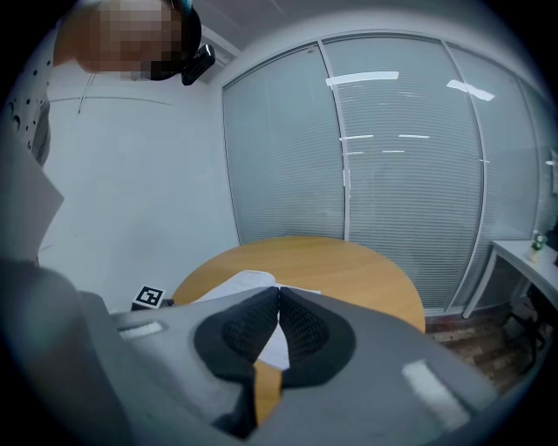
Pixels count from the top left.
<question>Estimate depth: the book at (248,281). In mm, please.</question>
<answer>Looks like 445 mm.</answer>
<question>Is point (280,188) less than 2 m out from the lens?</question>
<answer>yep</answer>
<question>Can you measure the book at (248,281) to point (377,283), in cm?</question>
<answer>My estimate is 48.2 cm.</answer>
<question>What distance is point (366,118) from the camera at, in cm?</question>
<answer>62.2 cm, roughly.</answer>
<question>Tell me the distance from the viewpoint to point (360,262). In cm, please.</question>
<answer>About 56.0 cm.</answer>
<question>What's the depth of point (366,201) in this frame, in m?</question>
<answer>The camera is 0.773 m from point (366,201).</answer>
